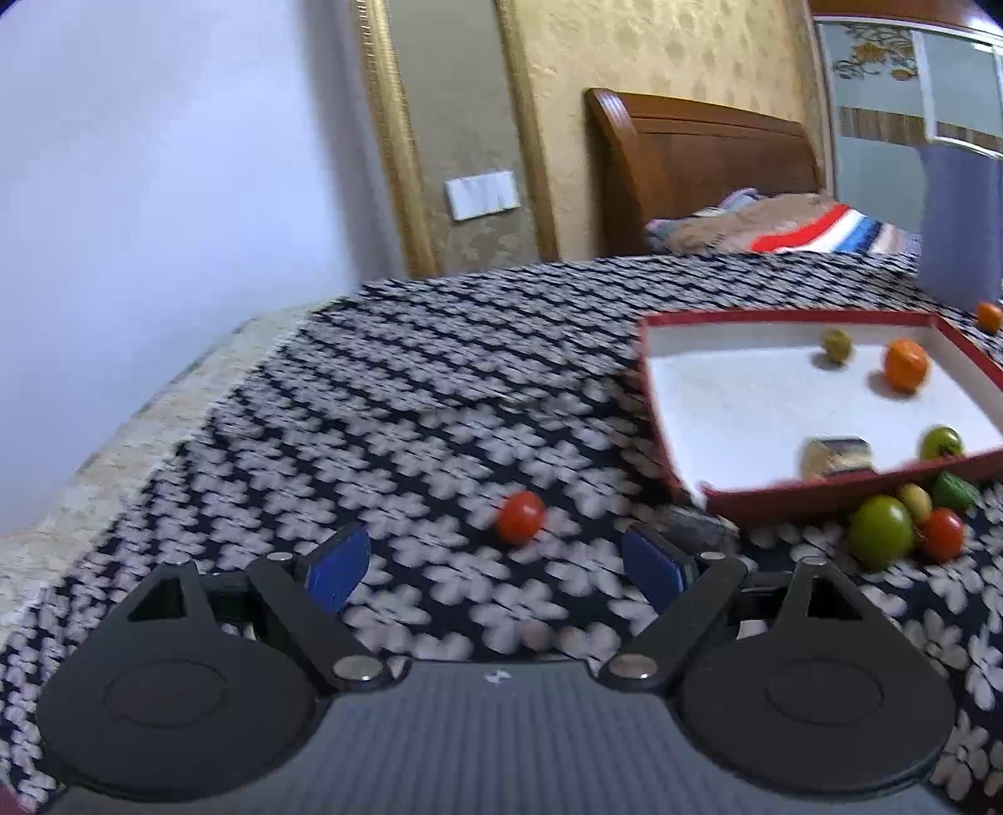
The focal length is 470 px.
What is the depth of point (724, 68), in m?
1.381
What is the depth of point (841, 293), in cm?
44.8
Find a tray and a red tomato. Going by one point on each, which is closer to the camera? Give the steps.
Tray: at (740, 389), depth ≈ 30.8 cm
Red tomato: at (520, 516), depth ≈ 22.9 cm
Depths: 22.9 < 30.8
Closer: red tomato
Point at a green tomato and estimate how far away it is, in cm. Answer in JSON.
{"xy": [882, 525], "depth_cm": 16.0}
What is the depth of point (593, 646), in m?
0.169
